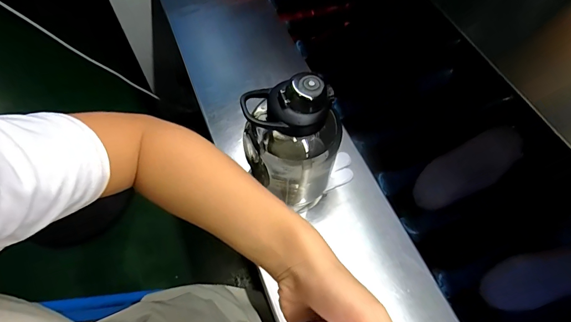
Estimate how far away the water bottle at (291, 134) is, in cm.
48.7
